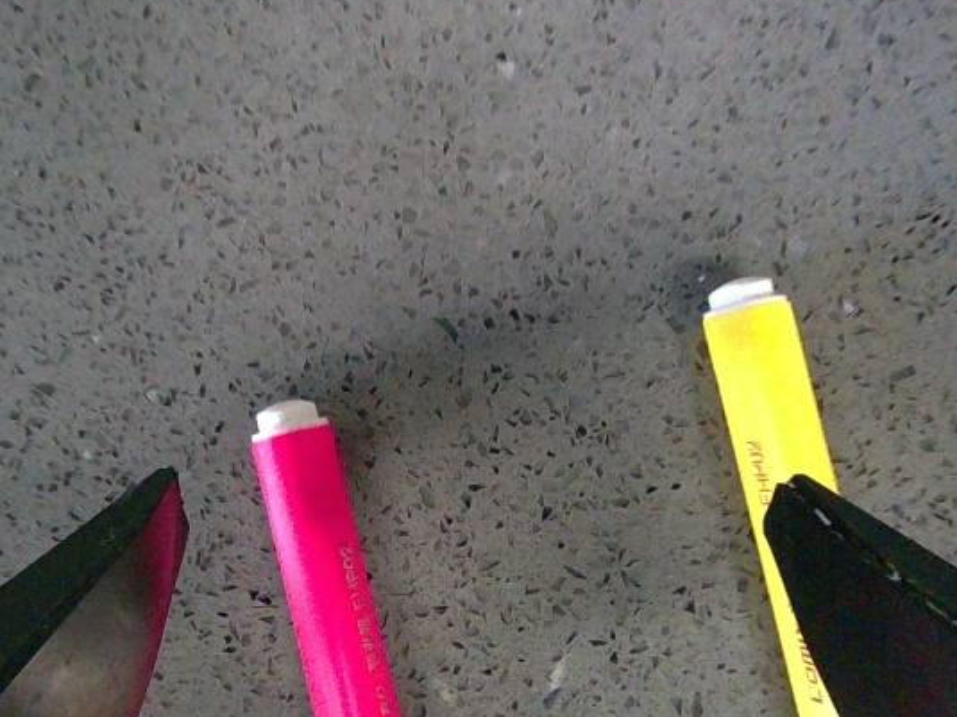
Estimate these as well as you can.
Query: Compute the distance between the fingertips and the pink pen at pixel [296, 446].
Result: 1.6 in.
